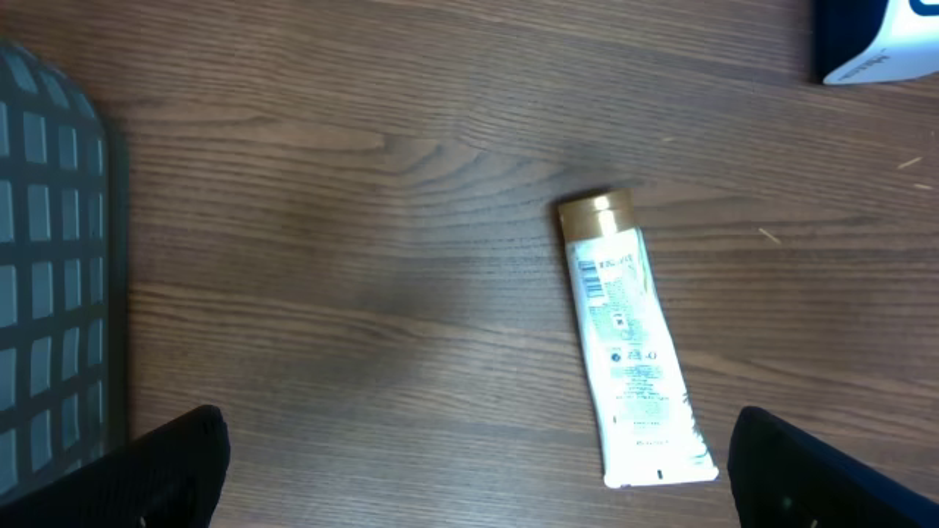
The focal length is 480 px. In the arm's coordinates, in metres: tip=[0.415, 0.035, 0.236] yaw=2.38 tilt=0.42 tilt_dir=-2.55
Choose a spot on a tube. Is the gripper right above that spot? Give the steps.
Tube: pixel (653, 446)
Where the gripper would land: (437, 299)
Error right in the image ≈ 0.143 m
Error up in the image ≈ -0.095 m
Image right, in the arm's axes = (cos(yaw), sin(yaw)) = (cos(2.38), sin(2.38)) = (-0.724, 0.690)
Image up, in the arm's axes = (-sin(yaw), cos(yaw)) = (-0.690, -0.724)
Move = error right * image right + error up * image up = 0.143 * (-0.724, 0.690) + (-0.095) * (-0.690, -0.724) = (-0.038, 0.167) m
Target = tip + move = (0.415, 0.035) + (-0.038, 0.167) = (0.377, 0.202) m
Length of the move = sqrt((-0.038)^2 + 0.167^2) = 0.171 m
Lined up (within 0.02 m)? 0.171 >= 0.02, so no
